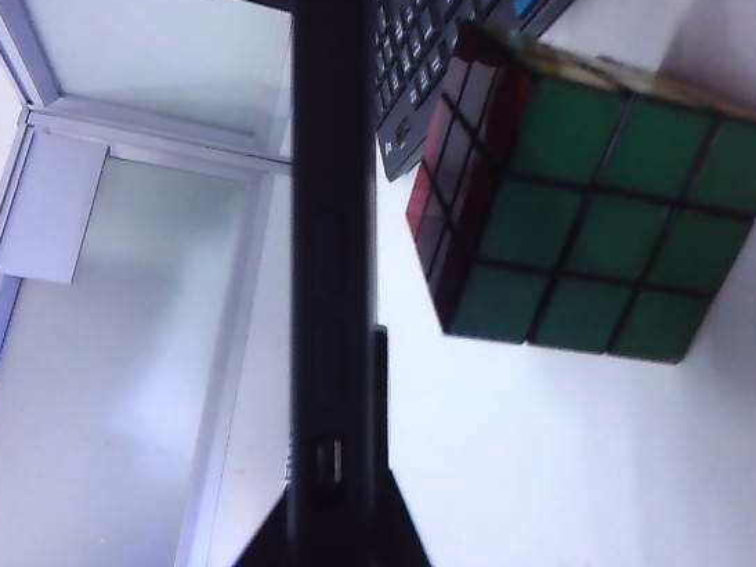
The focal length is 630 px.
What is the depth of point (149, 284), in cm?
77.5
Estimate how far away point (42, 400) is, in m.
0.705
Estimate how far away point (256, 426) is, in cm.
75.7
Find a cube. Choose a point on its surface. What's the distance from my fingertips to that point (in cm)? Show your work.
Where the fingertips would meet: at (348, 478), depth: about 9.6 cm
Cube: at (590, 190), depth: about 12.1 cm
Ahead = object depth - fingertip depth = 12.1 - 9.6 = 2.5 cm
Right of the fingertips: about 4.4 cm
Down from the fingertips: about -4.5 cm
Straight-line distance = sqrt(ahead^2 + right^2 + down^2) = sqrt(2.5^2 + 4.4^2 + (-4.5)^2) = 6.8 cm
